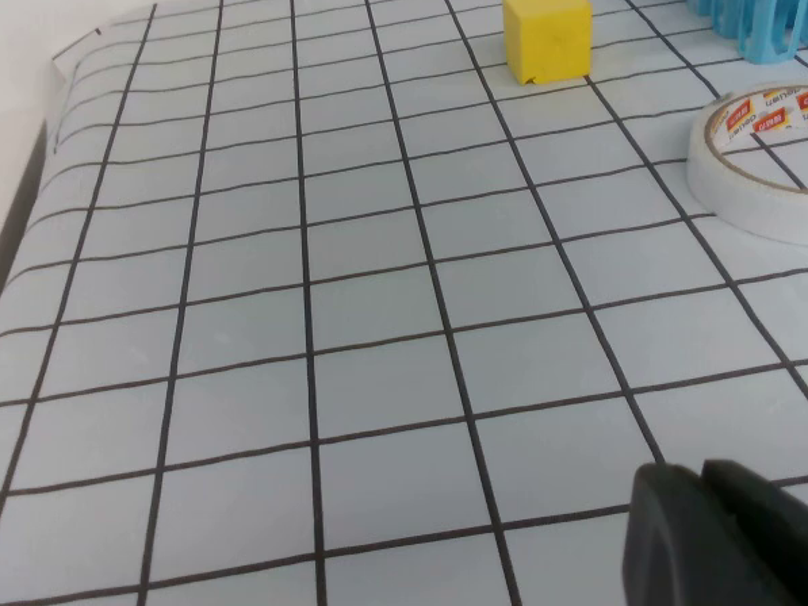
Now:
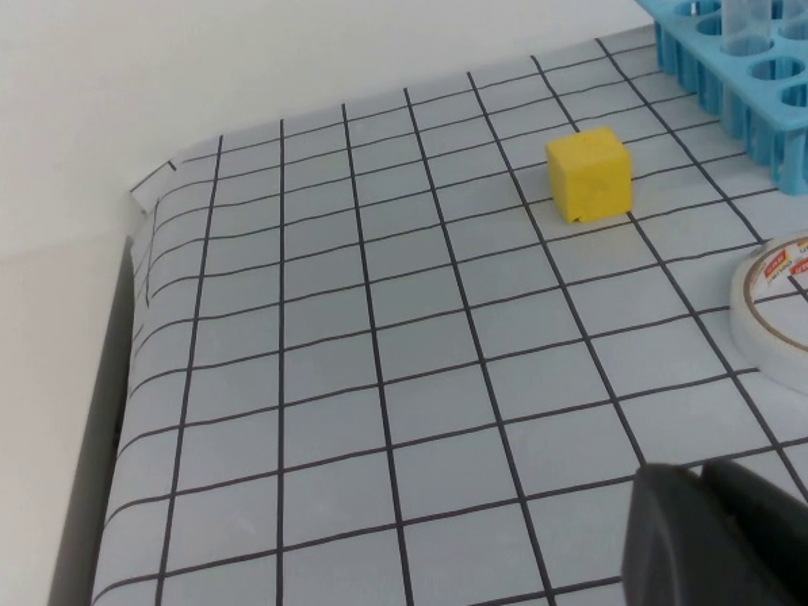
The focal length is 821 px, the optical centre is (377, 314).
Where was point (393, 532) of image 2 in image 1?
[304, 361]
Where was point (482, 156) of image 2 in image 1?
[436, 28]
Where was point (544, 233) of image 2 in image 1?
[495, 94]
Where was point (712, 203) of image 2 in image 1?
[674, 69]
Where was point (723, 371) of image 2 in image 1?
[677, 215]
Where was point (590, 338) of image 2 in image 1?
[537, 187]
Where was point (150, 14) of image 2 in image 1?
out of view
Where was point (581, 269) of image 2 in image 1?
[532, 127]
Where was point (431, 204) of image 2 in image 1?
[377, 70]
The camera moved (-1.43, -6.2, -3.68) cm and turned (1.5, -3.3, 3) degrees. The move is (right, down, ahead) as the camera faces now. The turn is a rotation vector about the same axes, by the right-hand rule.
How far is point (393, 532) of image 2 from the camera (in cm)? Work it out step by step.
Same point in image 1: (304, 361)
Lens distortion: small
Without the rotation = (304, 361) rotated by (-1.5, 3.3, -3) degrees = (354, 385)
Shift in y = 385 - 532 = -147 px
Pixels from centre = 385 - 314 = 71 px
Depth = (focal length · move down - pixels from centre · move ahead) / shift = (821 · (-6.2) - 71 · (-3.68)) / (-147) = (-5090.2 - (-261.28)) / (-147) = -4828.92 / (-147) = 32.8 cm
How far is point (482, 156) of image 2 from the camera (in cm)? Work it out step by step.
Same point in image 1: (436, 28)
Lens distortion: small
Without the rotation = (436, 28) rotated by (-1.5, 3.3, -3) degrees = (469, 47)
Shift in y = 47 - 156 = -109 px
Pixels from centre = 47 - 314 = -267 px
Depth = (focal length · move down - pixels from centre · move ahead) / shift = (821 · (-6.2) - (-267) · (-3.68)) / (-109) = (-5090.2 - 982.56) / (-109) = -6072.76 / (-109) = 55.7 cm
